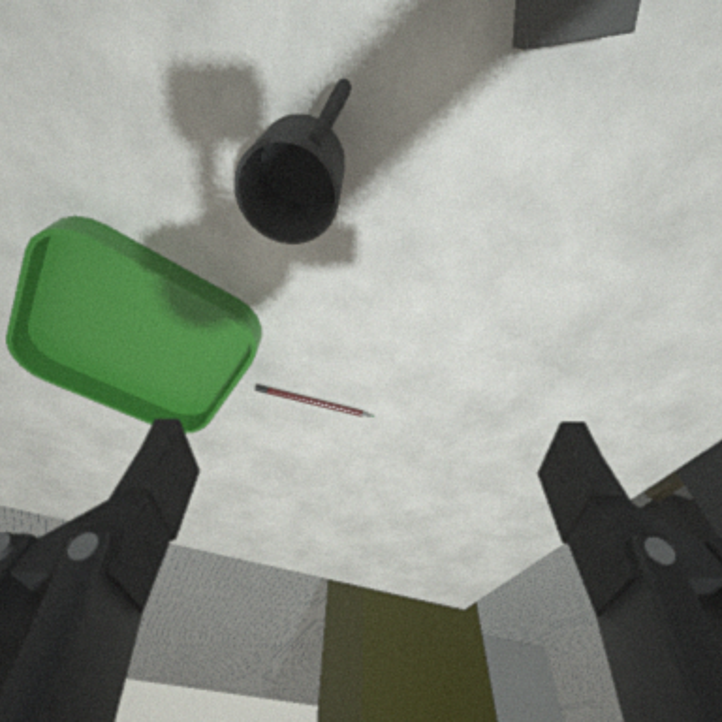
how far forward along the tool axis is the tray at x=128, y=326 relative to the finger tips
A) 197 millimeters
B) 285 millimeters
B) 285 millimeters
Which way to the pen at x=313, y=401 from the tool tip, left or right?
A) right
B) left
B) left
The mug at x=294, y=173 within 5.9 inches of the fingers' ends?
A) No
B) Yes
A) No
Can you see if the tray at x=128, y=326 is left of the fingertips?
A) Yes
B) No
A) Yes
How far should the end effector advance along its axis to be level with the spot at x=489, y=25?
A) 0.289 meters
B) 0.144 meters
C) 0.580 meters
A) 0.289 meters
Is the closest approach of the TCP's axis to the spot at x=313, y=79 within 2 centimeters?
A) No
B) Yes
A) No
